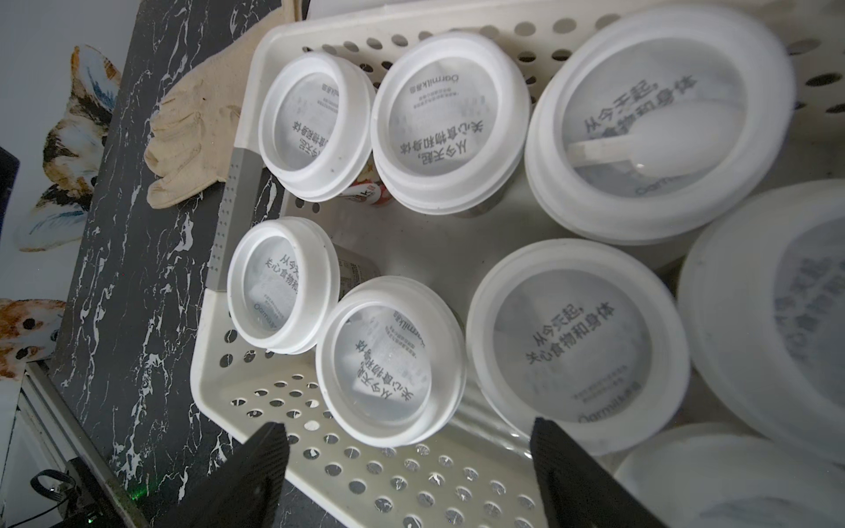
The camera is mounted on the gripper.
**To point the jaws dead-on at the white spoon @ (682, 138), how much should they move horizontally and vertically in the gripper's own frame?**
Right by 8.8 cm, up by 8.0 cm.

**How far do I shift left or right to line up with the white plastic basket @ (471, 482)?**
Right by 3.3 cm.

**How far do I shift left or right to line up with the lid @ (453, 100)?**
Right by 1.8 cm.

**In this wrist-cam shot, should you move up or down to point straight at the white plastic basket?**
Down.

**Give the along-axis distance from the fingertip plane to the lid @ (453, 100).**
8.5 cm.

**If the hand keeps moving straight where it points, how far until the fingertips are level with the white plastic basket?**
3.5 cm.

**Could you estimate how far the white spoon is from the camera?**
9.7 cm.

